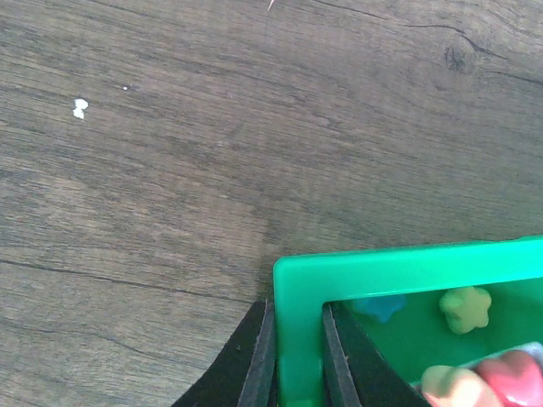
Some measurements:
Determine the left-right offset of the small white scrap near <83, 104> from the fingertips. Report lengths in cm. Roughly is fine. The lateral offset of the small white scrap near <83, 104> from the gripper fingertips is 9 cm left.
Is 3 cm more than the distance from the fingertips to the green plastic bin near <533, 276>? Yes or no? No
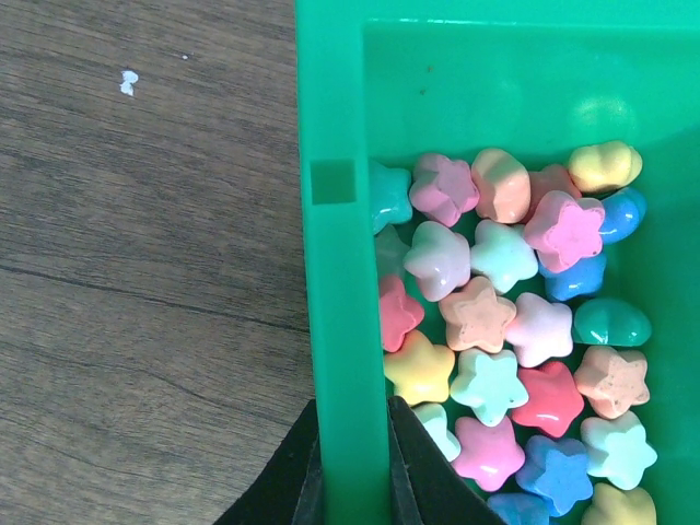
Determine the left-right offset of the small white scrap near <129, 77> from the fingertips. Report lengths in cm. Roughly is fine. The lateral offset of the small white scrap near <129, 77> from the gripper fingertips is 7 cm left.
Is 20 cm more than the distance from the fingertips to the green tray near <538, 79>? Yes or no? Yes
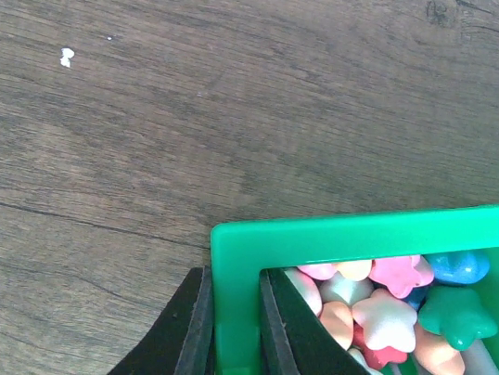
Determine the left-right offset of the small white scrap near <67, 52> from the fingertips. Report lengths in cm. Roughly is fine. The lateral offset of the small white scrap near <67, 52> from the gripper fingertips is 7 cm left.
